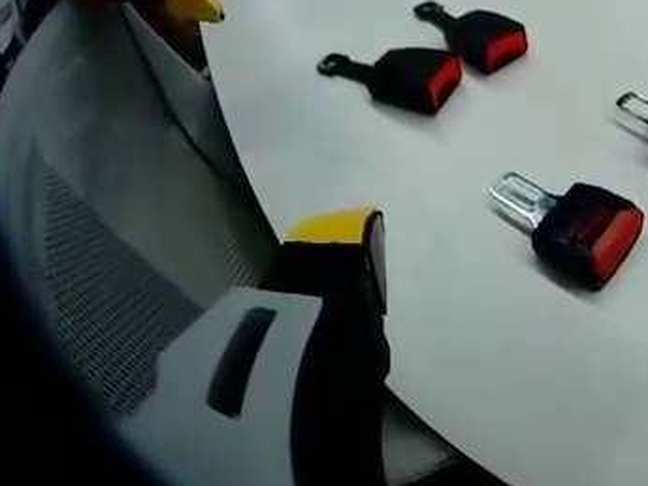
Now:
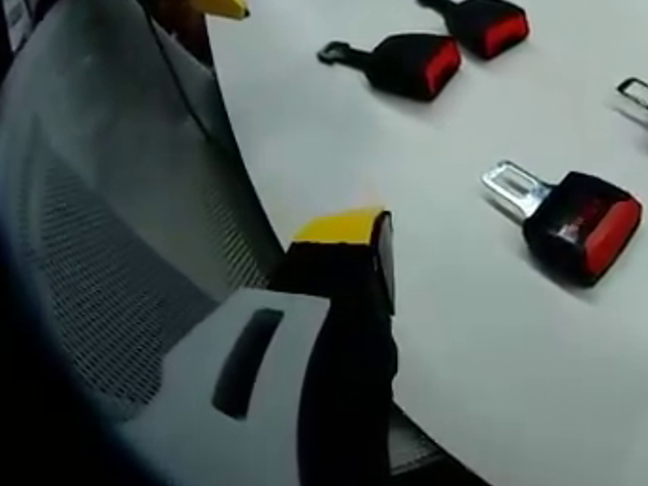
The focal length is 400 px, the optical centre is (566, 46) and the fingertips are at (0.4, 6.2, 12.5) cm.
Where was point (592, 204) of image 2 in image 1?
[598, 213]
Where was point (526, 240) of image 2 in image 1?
[534, 248]
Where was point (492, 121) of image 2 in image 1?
[494, 134]
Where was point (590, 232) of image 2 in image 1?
[597, 239]
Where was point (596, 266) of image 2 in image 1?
[603, 271]
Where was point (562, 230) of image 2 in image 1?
[570, 238]
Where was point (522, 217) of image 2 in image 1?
[530, 227]
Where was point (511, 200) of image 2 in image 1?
[518, 211]
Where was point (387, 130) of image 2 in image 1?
[389, 143]
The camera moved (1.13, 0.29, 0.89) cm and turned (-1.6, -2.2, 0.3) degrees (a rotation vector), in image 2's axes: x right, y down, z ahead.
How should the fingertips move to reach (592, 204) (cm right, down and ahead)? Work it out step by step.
In image 1: (598, 213)
Lens distortion: small
With the camera's turn undone = (598, 213) rotated by (1.6, 2.2, -0.3) degrees = (614, 200)
Parallax in x = 614 - 592 = 22 px
Pixels from centre = 614 - 566 = 48 px
Depth = (focal length * move right - pixels from centre * move ahead) / parallax = (400 * 1.13 - 48 * 0.89) / 22 = (452 - 42.72) / 22 = 409.28 / 22 = 18.6 cm
Right of the camera ~ 1.3 cm
Down from the camera ~ 7.8 cm
From the fingertips = (right, down, depth) - fingertips = (1.3, 7.8, 18.6) - (0.4, 6.2, 12.5) = (0.9, 1.6, 6.1) cm
Would closing now pinch that exact spot? no
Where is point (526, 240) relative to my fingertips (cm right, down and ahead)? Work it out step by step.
In image 1: (534, 248)
Lens distortion: significant, but it mostly cancels in the depth
With the camera's turn undone = (534, 248) rotated by (1.6, 2.2, -0.3) degrees = (551, 234)
Parallax in x = 551 - 526 = 25 px
Pixels from centre = 551 - 566 = -15 px
Depth = (focal length * move right - pixels from centre * move ahead) / parallax = (400 * 1.13 - (-15) * 0.89) / 25 = (452 - (-13.35)) / 25 = 465.35 / 25 = 18.6 cm
Right of the camera ~ -2.1 cm
Down from the camera ~ 9.9 cm
From the fingertips = (right, down, depth) - fingertips = (-2.1, 9.9, 18.6) - (0.4, 6.2, 12.5) = (-2.5, 3.7, 6.1) cm
Would closing now pinch that exact spot? no
